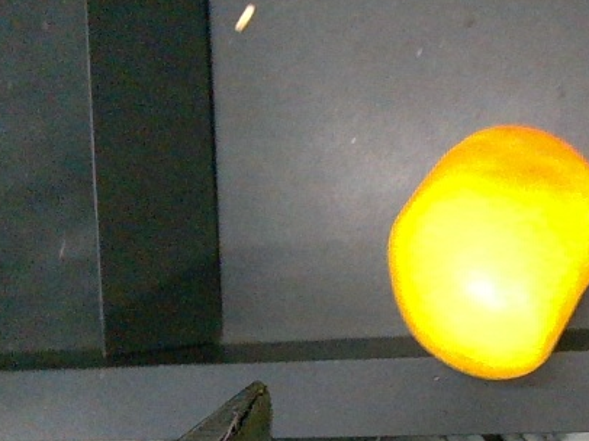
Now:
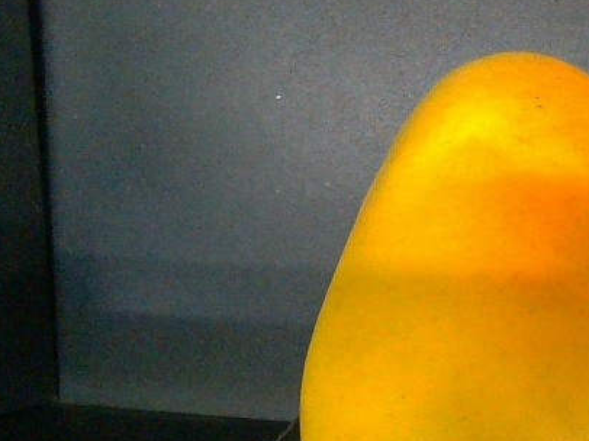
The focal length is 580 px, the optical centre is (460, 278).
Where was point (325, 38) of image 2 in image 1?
[375, 107]
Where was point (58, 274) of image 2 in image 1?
[222, 262]
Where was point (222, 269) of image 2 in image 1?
[322, 246]
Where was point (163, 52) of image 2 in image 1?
[283, 125]
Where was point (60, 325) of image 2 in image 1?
[223, 294]
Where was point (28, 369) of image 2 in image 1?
[207, 319]
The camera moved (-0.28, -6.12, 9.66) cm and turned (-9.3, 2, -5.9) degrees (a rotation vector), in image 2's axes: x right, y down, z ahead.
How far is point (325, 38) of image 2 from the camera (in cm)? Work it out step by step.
Match in image 1: (375, 107)
Lens distortion: small
Corrected for the turn = (375, 107) rotated by (9.3, -2, 5.9) degrees = (372, -12)
Shift in y = -12 - 38 = -50 px
Pixels from centre = -12 - 278 = -290 px
Depth = (focal length · move down - pixels from centre · move ahead) / shift = (580 · (-6.12) - (-290) · 9.66) / (-50) = (-3549.6 - (-2801.4)) / (-50) = -748.2 / (-50) = 15.0 cm
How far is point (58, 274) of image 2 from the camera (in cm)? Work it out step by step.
Match in image 1: (222, 262)
Lens distortion: small
Corrected for the turn = (222, 262) rotated by (9.3, -2, 5.9) degrees = (201, 139)
Shift in x = 201 - 58 = 143 px
Pixels from centre = 201 - 460 = -259 px
Depth = (focal length · move right - pixels from centre · move ahead) / shift = (580 · (-0.28) - (-259) · 9.66) / 143 = (-162.4 - (-2501.94)) / 143 = 2339.54 / 143 = 16.4 cm
